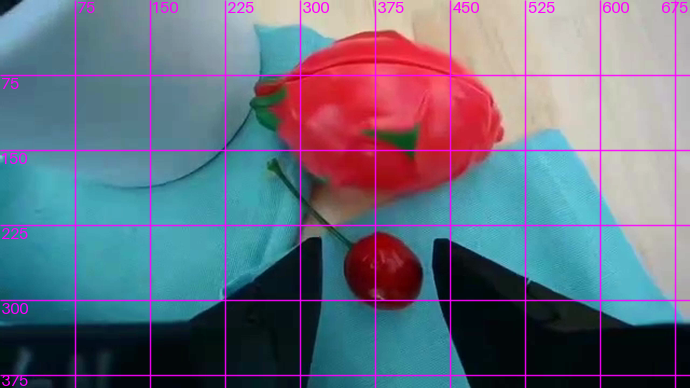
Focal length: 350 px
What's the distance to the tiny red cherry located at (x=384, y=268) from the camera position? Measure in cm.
10.2

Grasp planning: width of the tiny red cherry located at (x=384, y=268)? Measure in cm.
2.5

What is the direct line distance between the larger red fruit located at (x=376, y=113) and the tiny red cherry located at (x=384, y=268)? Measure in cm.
4.4

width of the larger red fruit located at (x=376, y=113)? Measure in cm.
5.3

